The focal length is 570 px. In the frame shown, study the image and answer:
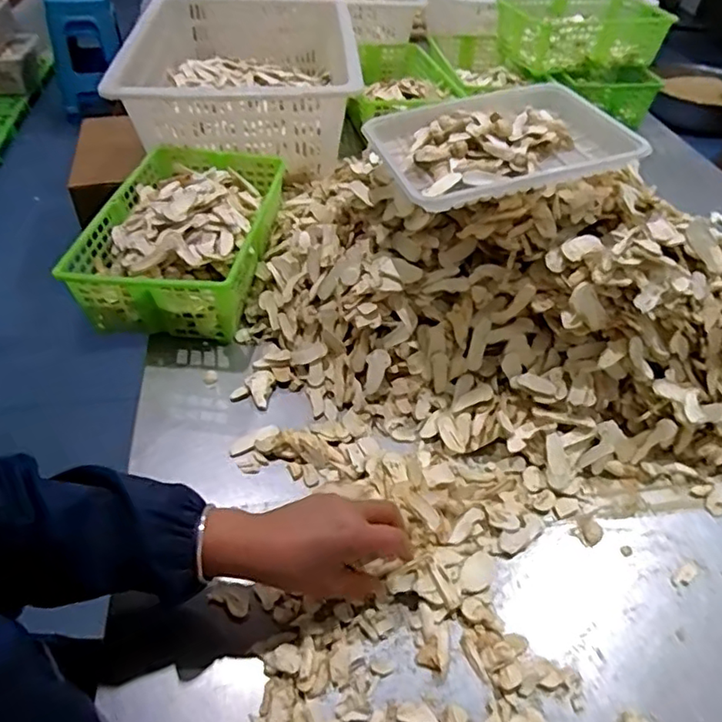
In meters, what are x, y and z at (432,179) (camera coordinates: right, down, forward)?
(0.079, -0.200, 0.634)

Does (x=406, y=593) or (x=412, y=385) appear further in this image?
(x=412, y=385)

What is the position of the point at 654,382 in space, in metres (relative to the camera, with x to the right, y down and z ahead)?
(0.324, 0.023, 0.634)

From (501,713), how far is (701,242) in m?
0.540

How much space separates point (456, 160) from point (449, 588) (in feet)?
1.445

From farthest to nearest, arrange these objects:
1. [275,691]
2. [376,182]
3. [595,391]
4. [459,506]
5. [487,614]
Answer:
[376,182]
[595,391]
[459,506]
[487,614]
[275,691]

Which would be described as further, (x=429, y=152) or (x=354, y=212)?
(x=354, y=212)

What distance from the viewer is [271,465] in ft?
2.031

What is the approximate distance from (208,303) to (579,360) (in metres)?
0.445

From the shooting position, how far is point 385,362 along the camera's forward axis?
68.6cm

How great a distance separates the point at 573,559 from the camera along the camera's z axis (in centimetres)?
56.0

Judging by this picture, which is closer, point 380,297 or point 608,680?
point 608,680

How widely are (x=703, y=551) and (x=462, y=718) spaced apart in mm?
309

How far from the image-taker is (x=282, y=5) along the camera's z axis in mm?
1373

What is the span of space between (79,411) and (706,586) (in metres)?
1.780

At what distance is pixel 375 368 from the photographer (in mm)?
687

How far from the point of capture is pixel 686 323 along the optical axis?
621 mm

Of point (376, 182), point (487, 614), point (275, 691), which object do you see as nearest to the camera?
point (275, 691)

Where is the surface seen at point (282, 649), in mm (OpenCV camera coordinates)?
(-65, 236, 470)

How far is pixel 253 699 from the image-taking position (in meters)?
0.453

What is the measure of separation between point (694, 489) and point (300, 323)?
0.486 meters

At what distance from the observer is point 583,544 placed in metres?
0.570

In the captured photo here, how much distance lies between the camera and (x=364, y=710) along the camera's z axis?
1.462 feet
